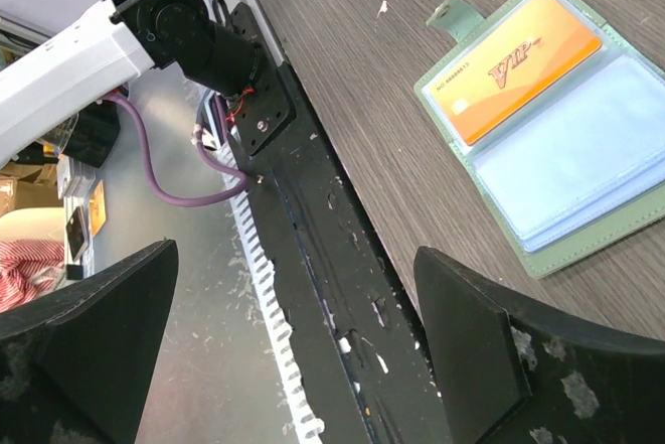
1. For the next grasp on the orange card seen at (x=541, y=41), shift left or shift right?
Right
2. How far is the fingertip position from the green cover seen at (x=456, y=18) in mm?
Around 221 millimeters
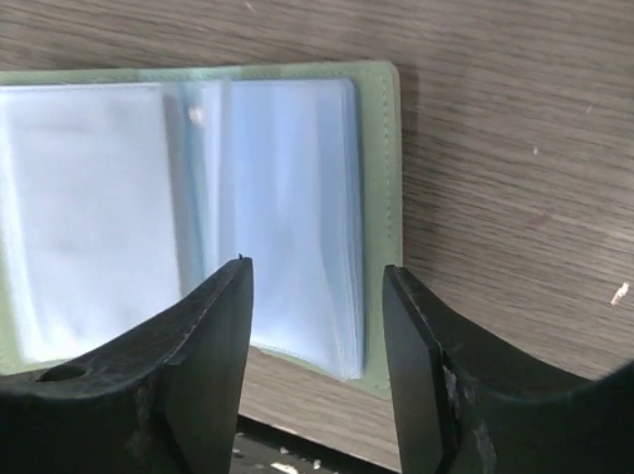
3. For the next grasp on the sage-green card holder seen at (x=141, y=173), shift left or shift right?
Left
